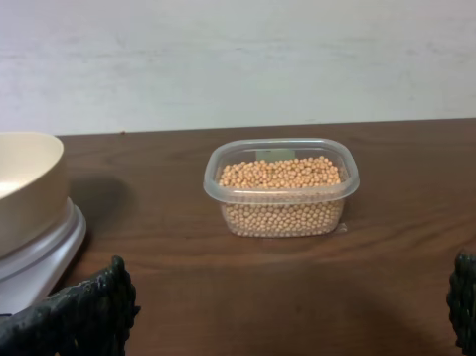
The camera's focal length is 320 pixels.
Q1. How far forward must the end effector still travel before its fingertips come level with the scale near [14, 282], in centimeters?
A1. 13.9 cm

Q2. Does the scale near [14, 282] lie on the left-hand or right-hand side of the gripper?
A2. Left

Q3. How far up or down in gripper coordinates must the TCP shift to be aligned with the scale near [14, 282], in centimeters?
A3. Down 12.6 cm

